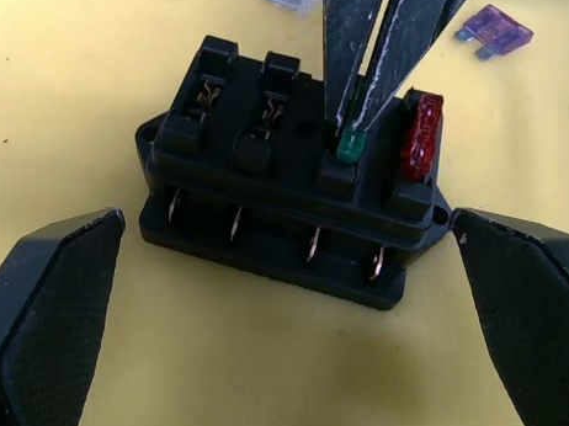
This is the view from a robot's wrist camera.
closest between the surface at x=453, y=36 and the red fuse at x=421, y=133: red fuse at x=421, y=133
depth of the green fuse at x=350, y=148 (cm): 9.8
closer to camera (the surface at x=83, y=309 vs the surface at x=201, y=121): surface at x=83, y=309
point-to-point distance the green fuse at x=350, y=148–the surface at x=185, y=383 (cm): 6.1
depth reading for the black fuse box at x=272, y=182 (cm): 10.0
